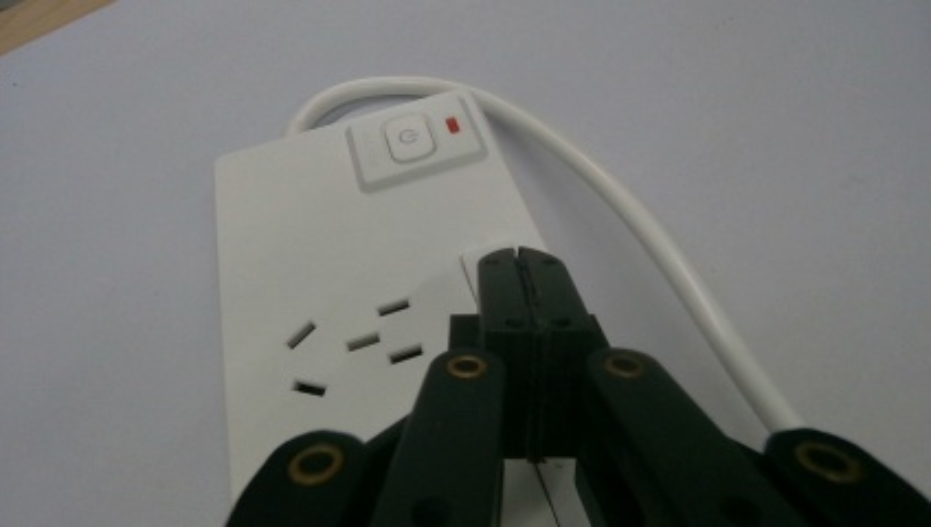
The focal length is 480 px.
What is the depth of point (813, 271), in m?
0.14
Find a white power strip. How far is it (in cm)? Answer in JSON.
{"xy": [356, 231], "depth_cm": 13.1}
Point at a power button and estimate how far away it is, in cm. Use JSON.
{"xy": [411, 146], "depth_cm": 14.2}
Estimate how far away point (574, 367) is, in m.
0.08
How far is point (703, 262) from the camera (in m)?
0.15
